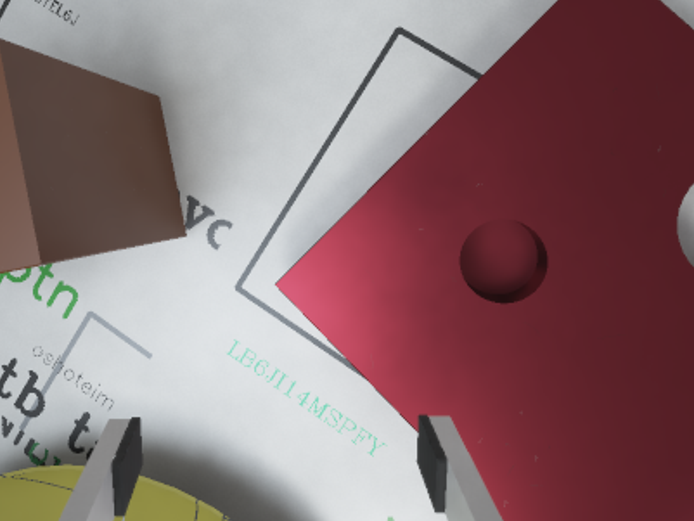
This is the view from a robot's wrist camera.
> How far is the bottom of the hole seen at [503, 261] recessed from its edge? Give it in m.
0.019 m
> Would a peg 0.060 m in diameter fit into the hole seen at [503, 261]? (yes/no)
no
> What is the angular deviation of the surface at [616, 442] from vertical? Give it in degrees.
90°
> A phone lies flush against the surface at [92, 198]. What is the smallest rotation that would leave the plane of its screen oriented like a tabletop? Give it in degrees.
90°
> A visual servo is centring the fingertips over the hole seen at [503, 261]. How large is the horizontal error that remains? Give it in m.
0.059 m
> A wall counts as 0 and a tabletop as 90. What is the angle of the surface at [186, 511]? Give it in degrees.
56°
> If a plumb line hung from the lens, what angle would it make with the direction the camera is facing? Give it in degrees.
8°
